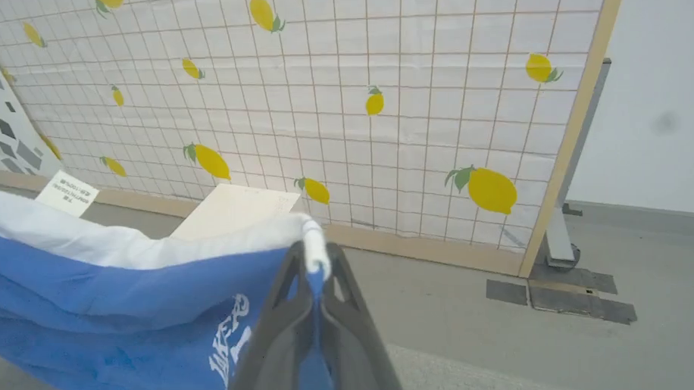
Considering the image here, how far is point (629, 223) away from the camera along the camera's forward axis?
83.1cm

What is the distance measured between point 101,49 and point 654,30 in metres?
0.995

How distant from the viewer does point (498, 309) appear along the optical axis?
2.330ft

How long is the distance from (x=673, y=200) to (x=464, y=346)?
1.673 feet

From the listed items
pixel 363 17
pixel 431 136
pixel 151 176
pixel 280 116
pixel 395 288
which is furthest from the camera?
pixel 151 176

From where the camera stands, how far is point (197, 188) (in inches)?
35.82

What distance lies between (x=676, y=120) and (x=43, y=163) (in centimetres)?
154.4

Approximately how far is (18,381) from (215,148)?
615mm

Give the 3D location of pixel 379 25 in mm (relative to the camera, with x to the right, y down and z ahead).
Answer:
(47, -250, 574)

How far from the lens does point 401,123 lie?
2.138 feet

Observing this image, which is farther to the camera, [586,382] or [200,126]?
[200,126]

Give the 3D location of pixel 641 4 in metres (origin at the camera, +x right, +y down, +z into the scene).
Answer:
(0.447, -0.290, 0.621)

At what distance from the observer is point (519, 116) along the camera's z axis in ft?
1.941

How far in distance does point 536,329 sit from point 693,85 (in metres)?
0.473

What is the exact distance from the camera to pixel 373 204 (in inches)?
30.31

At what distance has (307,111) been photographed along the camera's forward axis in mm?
690

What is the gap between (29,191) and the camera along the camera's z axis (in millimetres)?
1205

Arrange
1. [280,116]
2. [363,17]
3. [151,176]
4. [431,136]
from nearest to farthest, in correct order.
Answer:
[363,17] < [431,136] < [280,116] < [151,176]

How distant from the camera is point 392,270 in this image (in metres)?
0.820

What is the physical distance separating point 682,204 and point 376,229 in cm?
58.0

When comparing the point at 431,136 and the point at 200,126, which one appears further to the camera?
the point at 200,126

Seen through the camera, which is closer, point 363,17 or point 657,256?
point 363,17

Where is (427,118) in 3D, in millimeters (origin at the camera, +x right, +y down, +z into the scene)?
(130, -123, 635)
